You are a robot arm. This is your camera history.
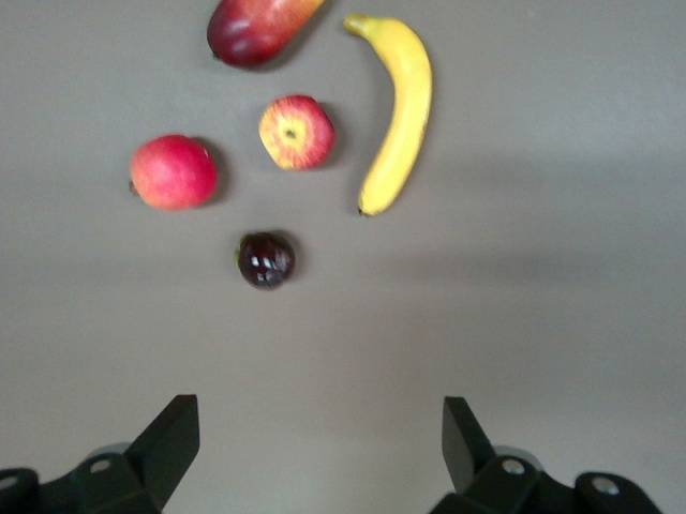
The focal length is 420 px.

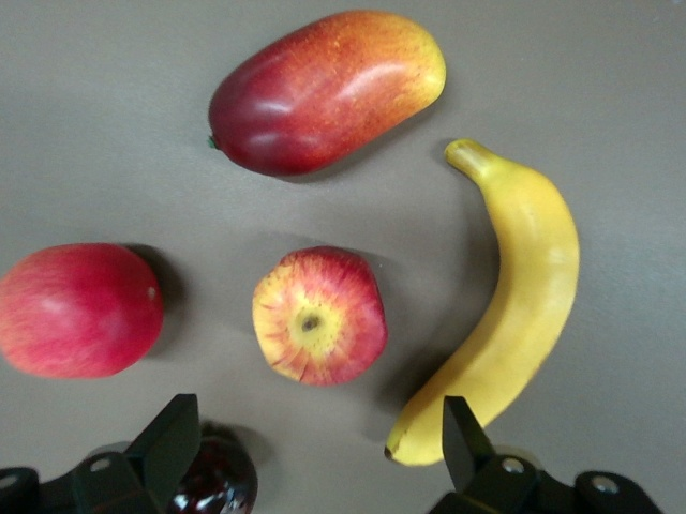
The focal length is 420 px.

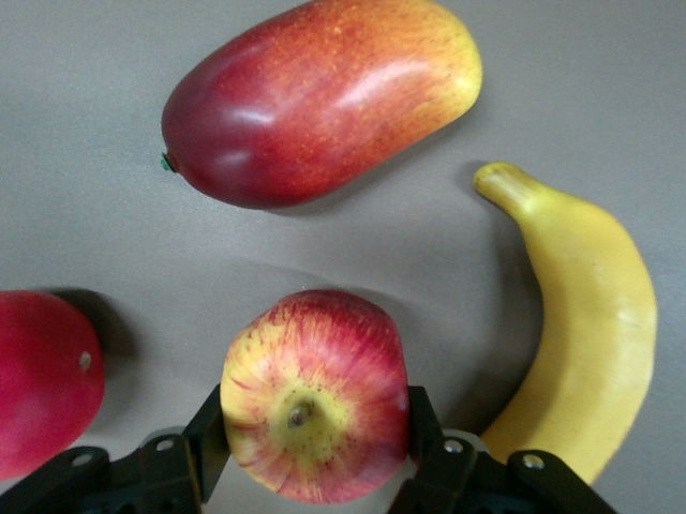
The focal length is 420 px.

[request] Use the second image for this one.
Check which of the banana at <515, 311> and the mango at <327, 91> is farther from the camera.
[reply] The banana
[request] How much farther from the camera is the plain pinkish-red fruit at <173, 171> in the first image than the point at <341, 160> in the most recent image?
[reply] 0.240m
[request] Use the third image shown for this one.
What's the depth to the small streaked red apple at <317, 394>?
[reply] 0.129m
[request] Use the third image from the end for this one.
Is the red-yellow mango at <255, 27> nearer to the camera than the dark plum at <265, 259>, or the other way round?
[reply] The red-yellow mango
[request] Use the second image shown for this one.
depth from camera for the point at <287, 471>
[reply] 0.276m
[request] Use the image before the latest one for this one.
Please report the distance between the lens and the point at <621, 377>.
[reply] 0.254m
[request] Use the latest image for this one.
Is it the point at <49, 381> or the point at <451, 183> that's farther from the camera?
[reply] The point at <451, 183>
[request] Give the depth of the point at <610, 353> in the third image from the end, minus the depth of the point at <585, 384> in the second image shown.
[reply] 0.218m
